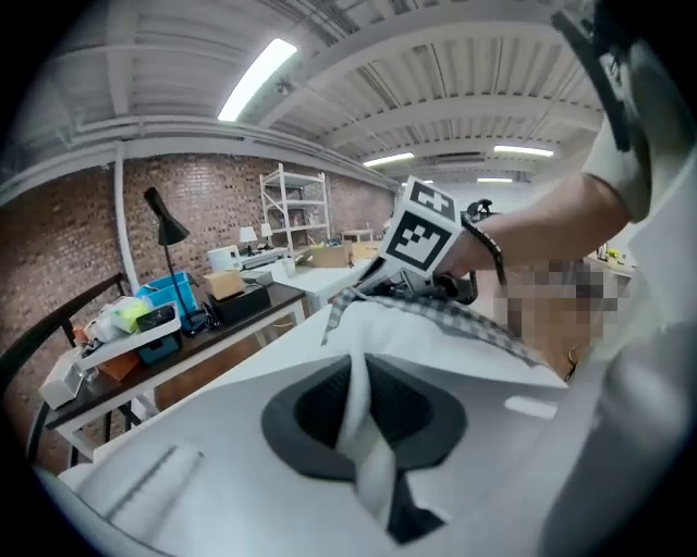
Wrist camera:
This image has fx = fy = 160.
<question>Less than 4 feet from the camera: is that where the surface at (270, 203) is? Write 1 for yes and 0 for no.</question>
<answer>0</answer>
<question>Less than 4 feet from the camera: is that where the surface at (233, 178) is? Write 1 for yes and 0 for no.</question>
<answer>0</answer>
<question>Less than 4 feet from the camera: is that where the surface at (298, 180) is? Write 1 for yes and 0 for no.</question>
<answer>0</answer>
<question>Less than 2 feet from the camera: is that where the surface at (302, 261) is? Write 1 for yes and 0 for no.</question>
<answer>0</answer>
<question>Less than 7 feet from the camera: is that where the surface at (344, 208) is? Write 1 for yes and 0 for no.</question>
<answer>0</answer>
